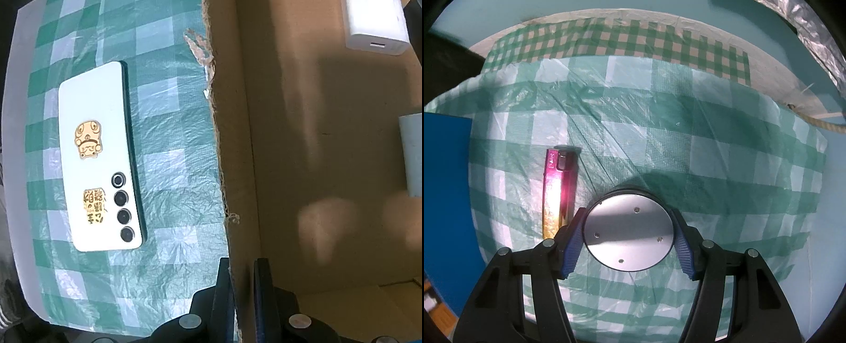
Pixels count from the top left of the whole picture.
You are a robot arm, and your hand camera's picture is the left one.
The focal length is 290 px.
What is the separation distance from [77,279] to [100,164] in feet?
0.380

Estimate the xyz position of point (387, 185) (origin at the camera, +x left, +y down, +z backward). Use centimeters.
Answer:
(-13.1, 0.8, -18.2)

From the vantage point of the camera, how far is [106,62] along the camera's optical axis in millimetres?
234

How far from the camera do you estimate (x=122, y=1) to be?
0.233 meters

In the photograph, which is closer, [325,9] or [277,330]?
[277,330]

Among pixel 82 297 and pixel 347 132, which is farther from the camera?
pixel 82 297

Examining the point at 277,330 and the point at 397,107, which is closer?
the point at 277,330

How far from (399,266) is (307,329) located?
6.45 inches

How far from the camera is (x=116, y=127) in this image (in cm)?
22.5

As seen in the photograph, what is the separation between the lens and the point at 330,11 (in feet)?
0.629

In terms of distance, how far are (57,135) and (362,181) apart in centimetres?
27.0

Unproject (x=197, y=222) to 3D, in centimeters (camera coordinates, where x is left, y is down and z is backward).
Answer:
(1.1, 3.8, -21.4)

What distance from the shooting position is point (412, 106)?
17.7cm

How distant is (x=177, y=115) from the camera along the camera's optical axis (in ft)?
0.717

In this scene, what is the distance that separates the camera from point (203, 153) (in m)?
0.214

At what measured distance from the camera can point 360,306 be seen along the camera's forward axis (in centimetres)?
15.3

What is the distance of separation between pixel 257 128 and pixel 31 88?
245 millimetres
